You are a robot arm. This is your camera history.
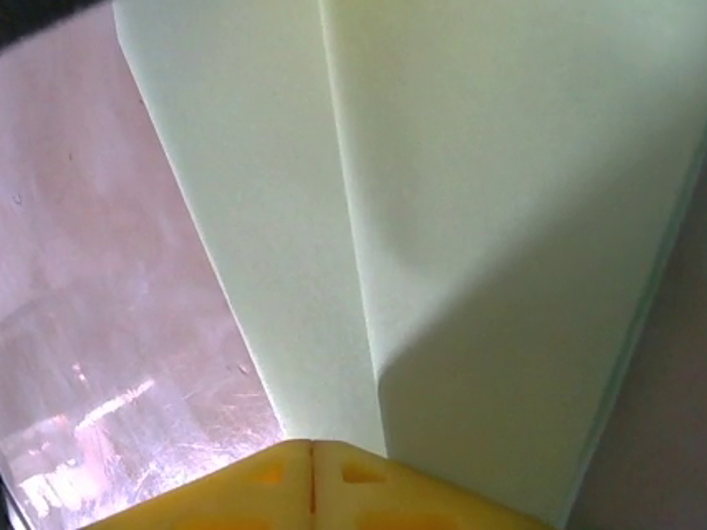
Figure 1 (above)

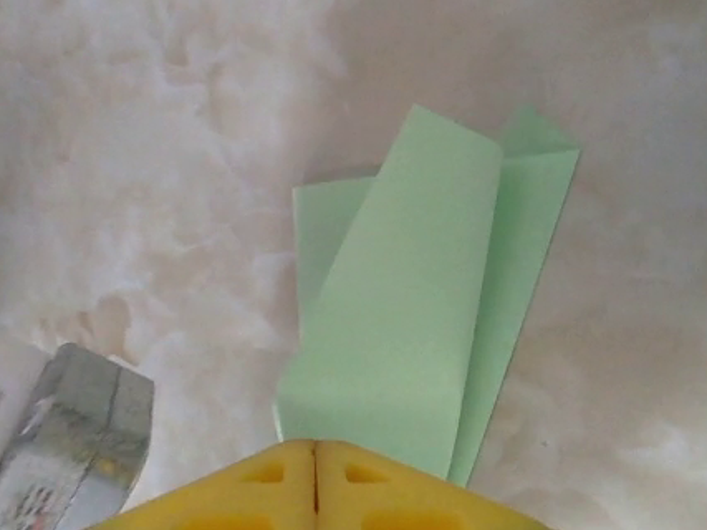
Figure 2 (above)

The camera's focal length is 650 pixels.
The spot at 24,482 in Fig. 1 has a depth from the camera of 27.7 cm.
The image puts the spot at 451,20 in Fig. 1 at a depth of 6.6 cm.
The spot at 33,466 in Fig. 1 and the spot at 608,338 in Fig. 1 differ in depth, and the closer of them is the spot at 608,338 in Fig. 1.
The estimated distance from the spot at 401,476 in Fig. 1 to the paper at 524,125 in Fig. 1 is 4.4 cm.
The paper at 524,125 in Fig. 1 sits 6.4 cm from the camera.
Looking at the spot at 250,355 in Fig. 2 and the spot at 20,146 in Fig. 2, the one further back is the spot at 20,146 in Fig. 2.
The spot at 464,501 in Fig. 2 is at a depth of 7.5 cm.
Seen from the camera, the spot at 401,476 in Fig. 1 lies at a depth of 8.0 cm.
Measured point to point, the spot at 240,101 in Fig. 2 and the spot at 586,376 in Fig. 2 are 12.5 cm apart.
